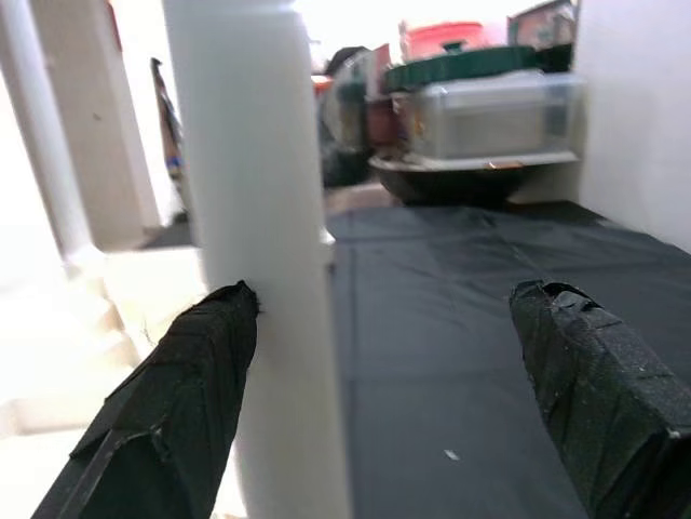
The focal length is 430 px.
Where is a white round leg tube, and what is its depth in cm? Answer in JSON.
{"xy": [241, 56], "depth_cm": 9.0}
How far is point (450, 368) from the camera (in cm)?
34.4
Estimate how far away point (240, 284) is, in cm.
9.9
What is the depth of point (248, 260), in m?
0.101
